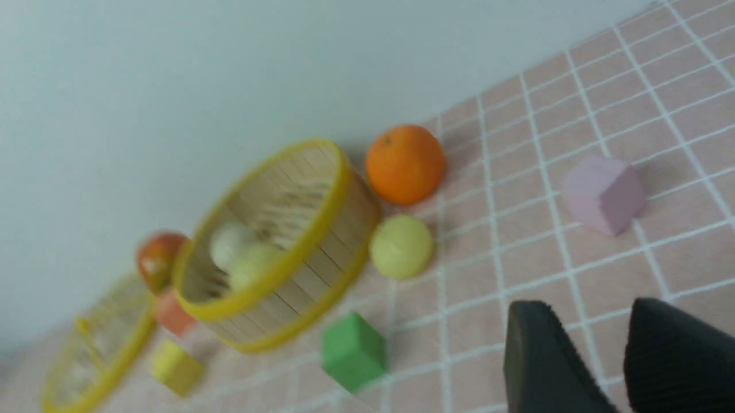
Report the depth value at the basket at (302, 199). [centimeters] 53.5 cm
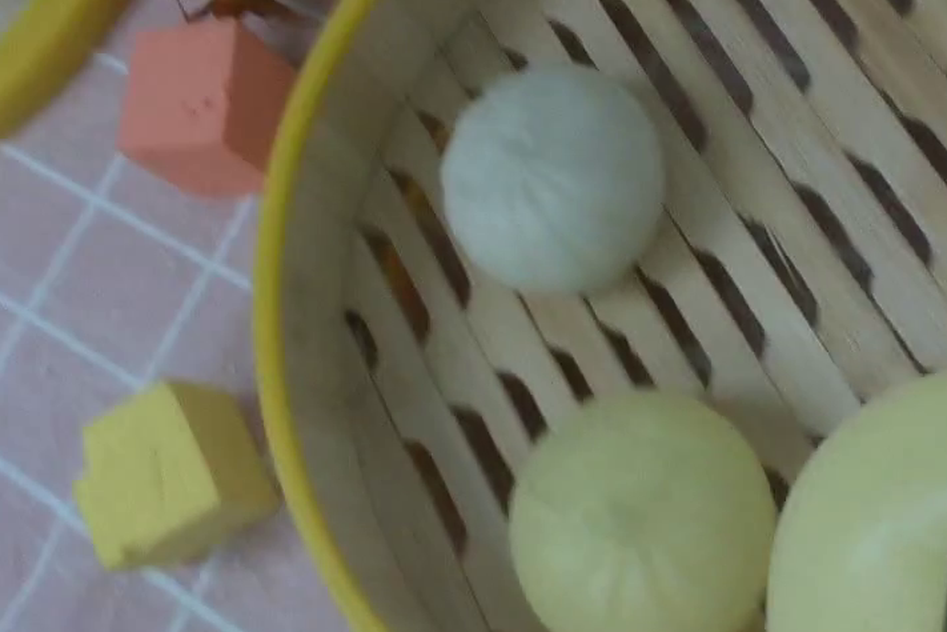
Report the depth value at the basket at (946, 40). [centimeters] 28.9 cm
